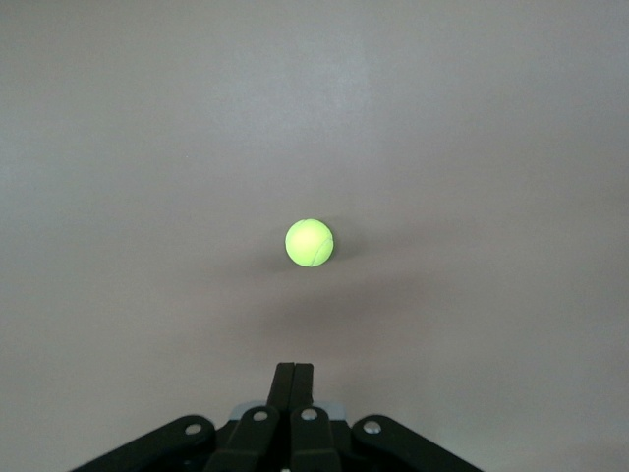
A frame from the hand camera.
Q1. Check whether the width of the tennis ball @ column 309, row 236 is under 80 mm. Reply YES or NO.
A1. YES

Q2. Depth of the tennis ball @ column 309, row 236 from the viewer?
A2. That's 51 cm.

